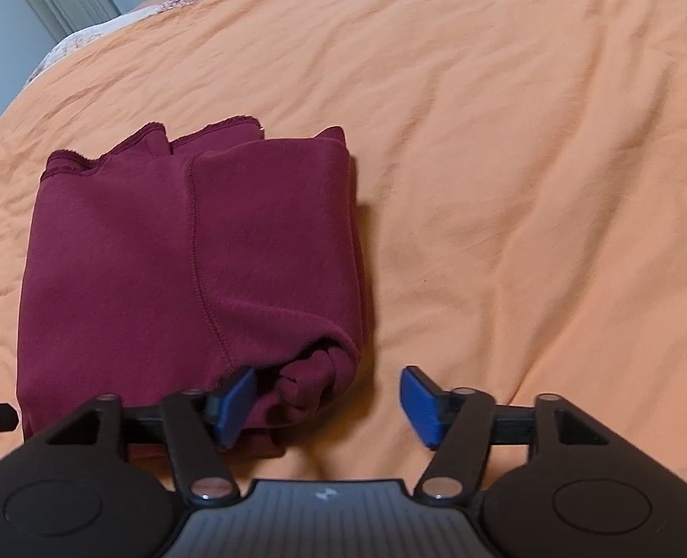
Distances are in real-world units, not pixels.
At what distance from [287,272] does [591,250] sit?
0.185m

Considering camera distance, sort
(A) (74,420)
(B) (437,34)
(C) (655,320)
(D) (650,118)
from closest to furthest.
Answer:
(A) (74,420), (C) (655,320), (D) (650,118), (B) (437,34)

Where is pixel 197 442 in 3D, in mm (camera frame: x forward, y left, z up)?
(70, 29, -33)

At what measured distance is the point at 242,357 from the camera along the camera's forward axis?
0.202 m

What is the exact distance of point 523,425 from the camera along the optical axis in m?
0.085

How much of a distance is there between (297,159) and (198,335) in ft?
0.413

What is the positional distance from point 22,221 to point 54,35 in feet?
8.331

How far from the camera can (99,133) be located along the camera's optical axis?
398mm

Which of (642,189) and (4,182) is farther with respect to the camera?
(4,182)

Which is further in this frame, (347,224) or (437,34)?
(437,34)

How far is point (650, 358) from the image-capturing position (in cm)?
17.2

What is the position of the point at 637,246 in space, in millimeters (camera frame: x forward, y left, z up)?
(200, -188, 22)

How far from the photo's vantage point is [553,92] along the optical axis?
26.4 centimetres

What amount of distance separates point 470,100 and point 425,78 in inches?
1.91

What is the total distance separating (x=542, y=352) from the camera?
198mm

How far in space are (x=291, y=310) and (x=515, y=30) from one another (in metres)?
0.344

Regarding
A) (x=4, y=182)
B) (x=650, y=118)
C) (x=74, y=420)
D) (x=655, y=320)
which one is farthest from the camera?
(x=4, y=182)

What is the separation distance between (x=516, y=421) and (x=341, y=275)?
5.67 inches

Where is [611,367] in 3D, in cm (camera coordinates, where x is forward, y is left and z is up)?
(18.0, -15.0, -4.8)

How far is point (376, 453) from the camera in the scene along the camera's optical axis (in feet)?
0.635

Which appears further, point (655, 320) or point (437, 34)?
point (437, 34)

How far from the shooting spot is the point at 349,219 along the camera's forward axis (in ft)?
0.779

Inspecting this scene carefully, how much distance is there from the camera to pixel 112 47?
481mm
